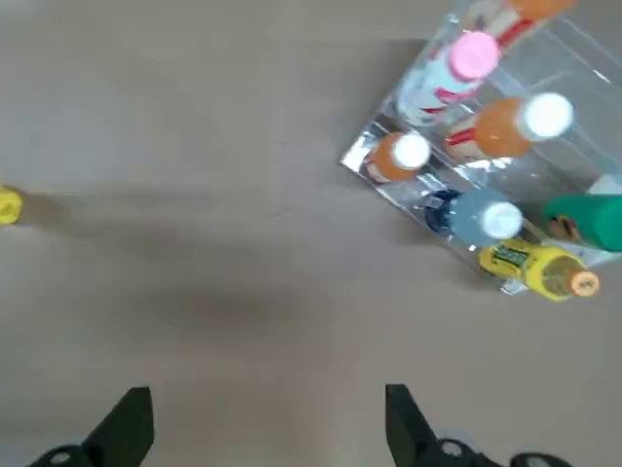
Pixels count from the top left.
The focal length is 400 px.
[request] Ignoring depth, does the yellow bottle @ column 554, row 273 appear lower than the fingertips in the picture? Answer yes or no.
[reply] No.
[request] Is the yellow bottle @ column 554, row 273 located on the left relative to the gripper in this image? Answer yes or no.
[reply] No.
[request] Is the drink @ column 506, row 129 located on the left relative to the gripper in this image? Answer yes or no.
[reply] No.
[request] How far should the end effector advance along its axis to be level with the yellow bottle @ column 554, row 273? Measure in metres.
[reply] 0.315 metres along the approach axis.
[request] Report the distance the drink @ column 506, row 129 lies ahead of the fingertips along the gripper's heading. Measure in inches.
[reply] 9.6 inches along the approach axis.
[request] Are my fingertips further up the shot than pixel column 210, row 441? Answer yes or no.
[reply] Yes.
